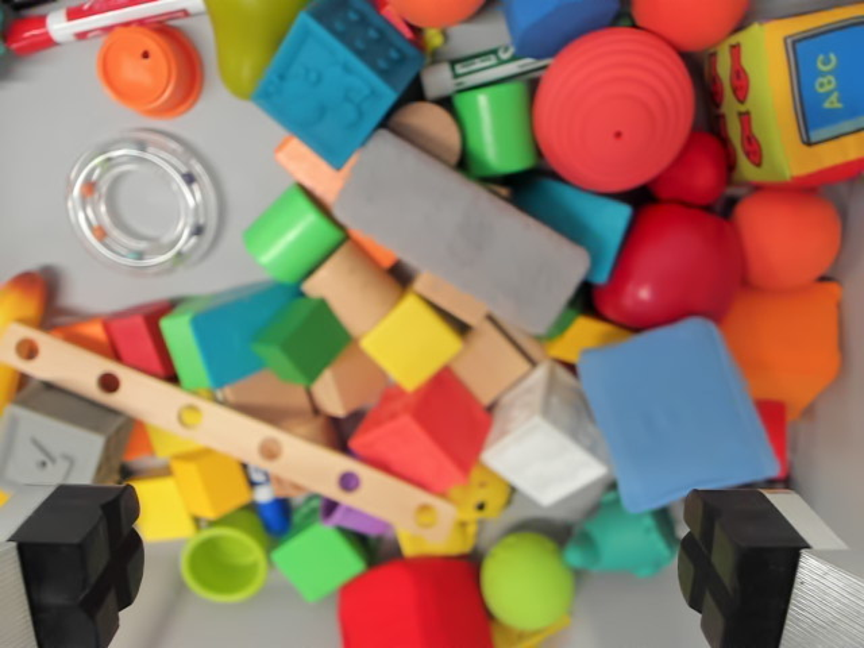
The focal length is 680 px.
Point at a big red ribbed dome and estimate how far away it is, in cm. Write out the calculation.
Position in the image: (616, 110)
Endpoints: (533, 110), (694, 110)
Span in pixels = 694 - 533 = 161 px
Actual span ≈ 8.0 cm
Distance = focal length · actual span / span in pixels = 680 · 8.0 / 161 = 33.8 cm
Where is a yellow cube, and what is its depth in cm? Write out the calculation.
Position in the image: (409, 342)
Endpoints: (385, 371), (439, 315)
Span in pixels = √((439 - 385)² + (371 - 315)²) = 78 px
Actual span ≈ 4.7 cm
Distance = focal length · actual span / span in pixels = 680 · 4.7 / 78 = 41.0 cm
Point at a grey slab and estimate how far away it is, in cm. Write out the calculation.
Position in the image: (459, 245)
Endpoints: (353, 170), (568, 297)
Span in pixels = √((568 - 353)² + (297 - 170)²) = 250 px
Actual span ≈ 12.7 cm
Distance = focal length · actual span / span in pixels = 680 · 12.7 / 250 = 34.5 cm
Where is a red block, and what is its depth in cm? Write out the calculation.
Position in the image: (413, 605)
Endpoints: (338, 602), (483, 602)
Span in pixels = 483 - 338 = 145 px
Actual span ≈ 9.7 cm
Distance = focal length · actual span / span in pixels = 680 · 9.7 / 145 = 45.5 cm
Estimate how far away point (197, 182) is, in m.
0.41
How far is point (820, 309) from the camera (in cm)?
40.1
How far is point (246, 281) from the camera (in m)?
0.44
